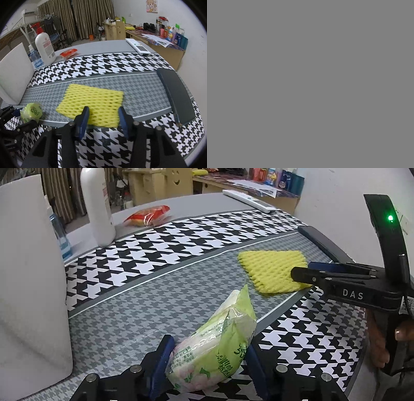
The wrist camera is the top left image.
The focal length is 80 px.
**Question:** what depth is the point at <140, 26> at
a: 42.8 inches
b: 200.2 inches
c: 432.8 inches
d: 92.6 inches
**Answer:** a

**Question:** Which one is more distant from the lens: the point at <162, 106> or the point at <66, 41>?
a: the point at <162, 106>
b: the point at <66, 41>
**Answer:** b

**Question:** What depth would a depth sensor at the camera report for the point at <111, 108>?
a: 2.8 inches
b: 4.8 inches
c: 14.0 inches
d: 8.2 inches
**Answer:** b

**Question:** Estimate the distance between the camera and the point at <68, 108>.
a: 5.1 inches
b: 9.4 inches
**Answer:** a

